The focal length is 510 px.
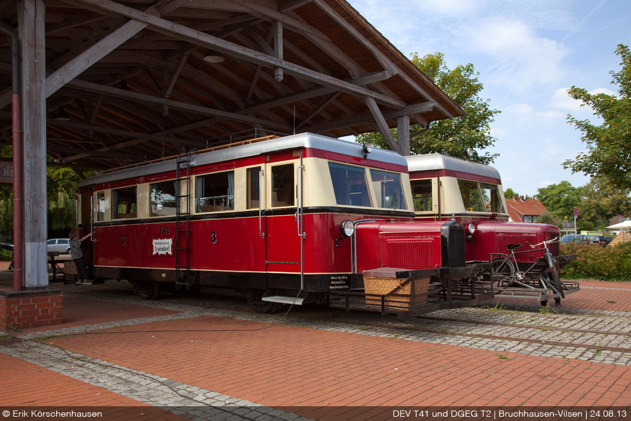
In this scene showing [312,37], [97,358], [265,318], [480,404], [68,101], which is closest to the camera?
[480,404]

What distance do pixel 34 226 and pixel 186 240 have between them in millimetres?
2811

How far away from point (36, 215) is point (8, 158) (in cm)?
1810

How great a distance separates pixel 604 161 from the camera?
15.9 meters

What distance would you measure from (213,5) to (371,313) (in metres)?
6.63

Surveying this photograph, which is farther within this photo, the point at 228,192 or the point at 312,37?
the point at 312,37

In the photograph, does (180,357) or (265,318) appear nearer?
(180,357)

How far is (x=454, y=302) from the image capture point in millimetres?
7523

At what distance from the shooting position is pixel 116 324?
850cm

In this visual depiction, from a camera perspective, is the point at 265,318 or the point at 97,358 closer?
the point at 97,358

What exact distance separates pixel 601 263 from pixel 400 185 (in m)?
9.57

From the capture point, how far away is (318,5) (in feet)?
36.2

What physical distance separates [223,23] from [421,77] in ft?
17.7

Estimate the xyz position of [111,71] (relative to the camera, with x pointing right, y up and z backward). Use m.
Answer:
(-5.40, 3.67, -13.52)

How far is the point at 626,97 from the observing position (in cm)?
1639

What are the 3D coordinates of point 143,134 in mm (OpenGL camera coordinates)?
(-5548, 2470, -16531)

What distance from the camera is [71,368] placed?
5727mm

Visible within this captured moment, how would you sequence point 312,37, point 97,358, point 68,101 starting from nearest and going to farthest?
1. point 97,358
2. point 312,37
3. point 68,101

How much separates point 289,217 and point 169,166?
145 inches

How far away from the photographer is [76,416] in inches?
162

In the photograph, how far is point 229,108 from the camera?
1596cm

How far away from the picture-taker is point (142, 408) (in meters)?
4.35

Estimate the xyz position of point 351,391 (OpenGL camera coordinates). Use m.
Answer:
(0.34, -1.70, -4.80)
